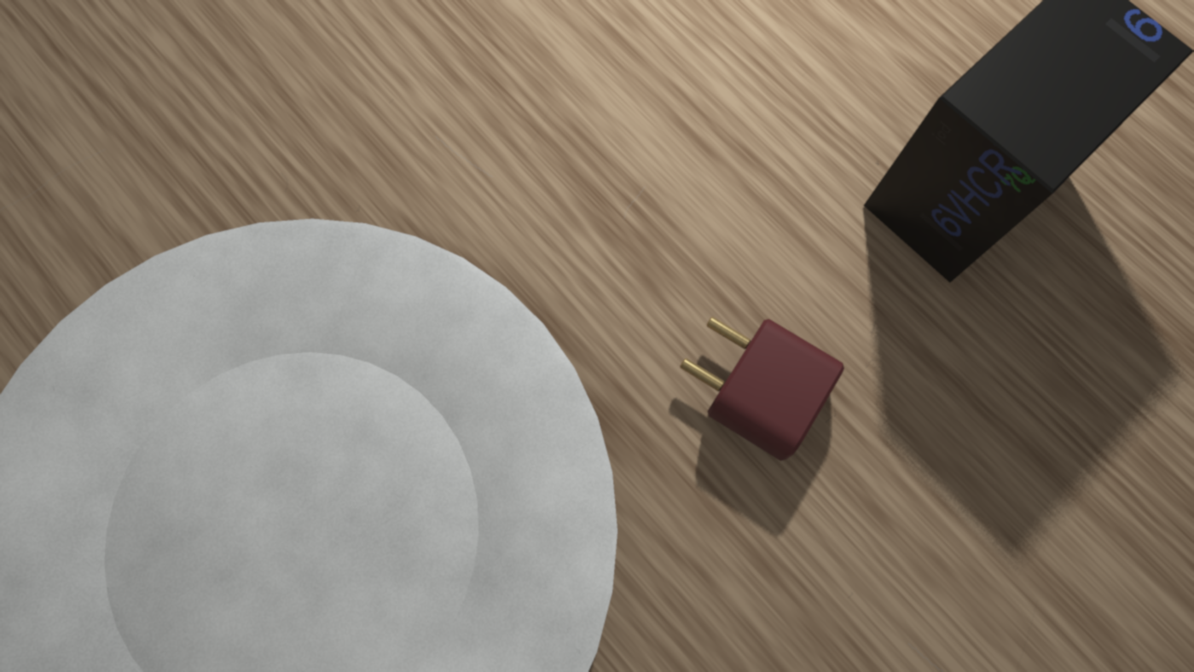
Query: Could you estimate how far the box at 1021,125 is from the camera?
1: 27.7 cm 2: 55.8 cm
Result: 1: 27.7 cm
Query: Is it the spot at pixel 619,148 or the spot at pixel 252,592 that's farther from the camera?
1: the spot at pixel 252,592 2: the spot at pixel 619,148
Result: 2: the spot at pixel 619,148
Query: what depth is the charger at 770,387 at
1: 16.1 cm 2: 31.3 cm
Result: 2: 31.3 cm
Query: Need depth of the spot at pixel 524,53 from the camera.
1: 20.9 cm 2: 37.8 cm
Result: 2: 37.8 cm
Query: So how far away from us is the spot at pixel 98,535 in this picture?
1: 52.9 cm 2: 31.7 cm
Result: 2: 31.7 cm
Query: Find the depth of the spot at pixel 762,40.
1: 38.0 cm 2: 25.6 cm
Result: 1: 38.0 cm
